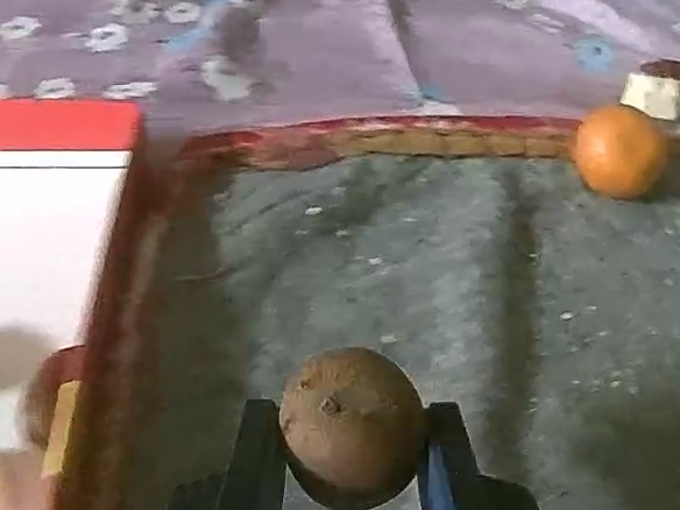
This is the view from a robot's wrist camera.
Drawing a vertical divider line midway between the orange at pixel x=621, y=153 and the round brown fruit at pixel x=353, y=443, which side of it is the orange at pixel x=621, y=153 on, left or right?

right

Does the orange at pixel x=621, y=153 fail to be nearer the camera than the round brown fruit at pixel x=353, y=443?

yes

If the image were spun a whole turn in its own plane, would the orange at pixel x=621, y=153 lie to the right or left of the round brown fruit at pixel x=353, y=443?

right

For the orange at pixel x=621, y=153 and the round brown fruit at pixel x=353, y=443 to be equally far from the camera by moving only the round brown fruit at pixel x=353, y=443, should the round brown fruit at pixel x=353, y=443 go away from the camera or toward the camera?

away from the camera

